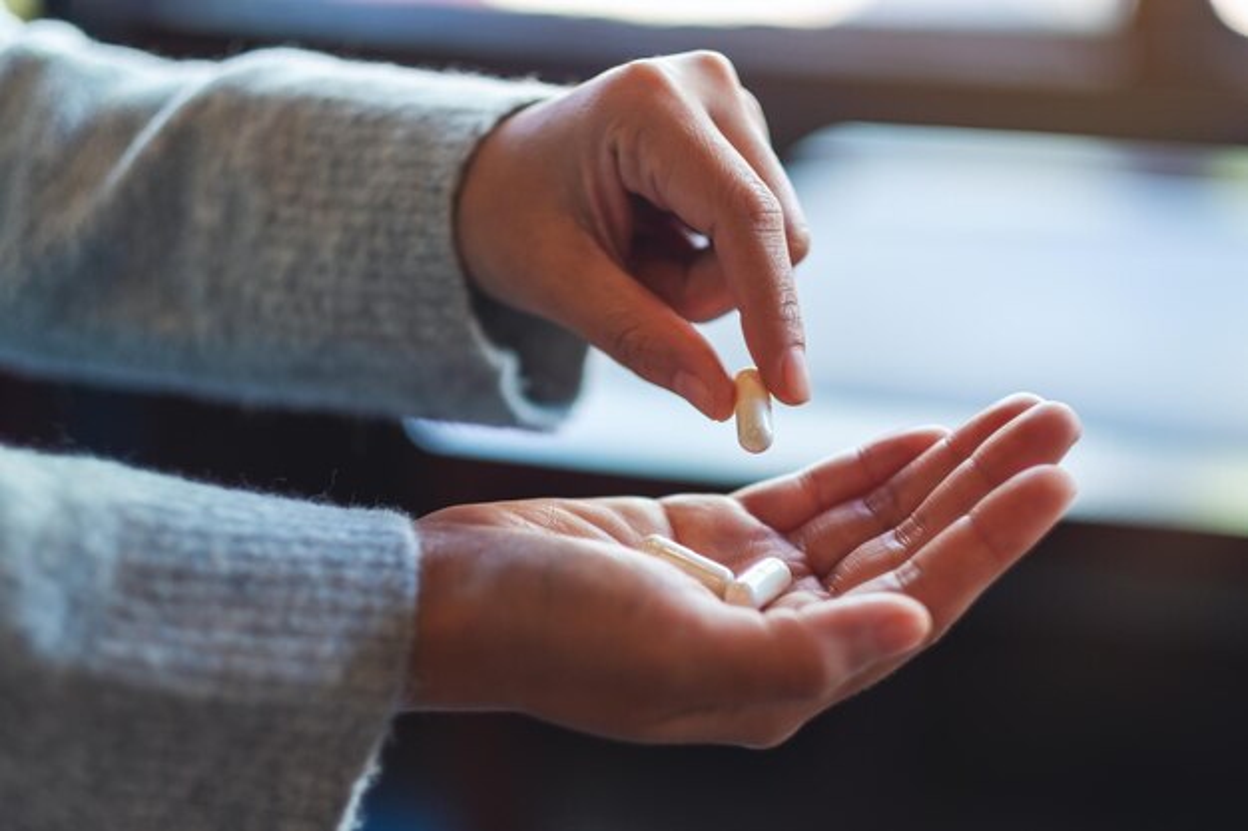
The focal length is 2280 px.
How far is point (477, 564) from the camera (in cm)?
45.5
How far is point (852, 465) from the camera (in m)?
0.516
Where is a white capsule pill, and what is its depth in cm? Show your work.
Pixel: (690, 562)
Opposite edges: (644, 539), (728, 582)
Size in the image = sqrt((728 - 644)^2 + (582 - 539)^2) = 94 px
True size: about 2.0 cm
Distance from the camera = focal length * true size / size in the image = 2280 * 2.0 / 94 = 48.5 cm
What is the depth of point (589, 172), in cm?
52.3
